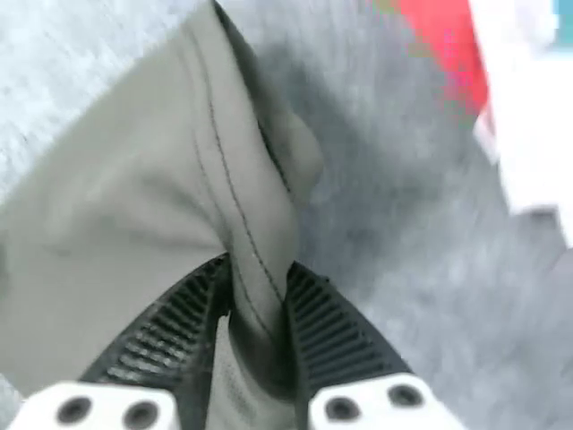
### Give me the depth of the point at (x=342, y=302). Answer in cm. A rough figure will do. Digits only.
11

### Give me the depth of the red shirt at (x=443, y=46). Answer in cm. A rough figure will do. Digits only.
15

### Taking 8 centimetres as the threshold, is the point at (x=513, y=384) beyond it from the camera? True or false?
true

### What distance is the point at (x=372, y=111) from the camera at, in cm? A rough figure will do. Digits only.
17

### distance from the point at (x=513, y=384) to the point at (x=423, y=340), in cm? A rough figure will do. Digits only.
4

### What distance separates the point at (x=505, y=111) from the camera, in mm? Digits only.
136

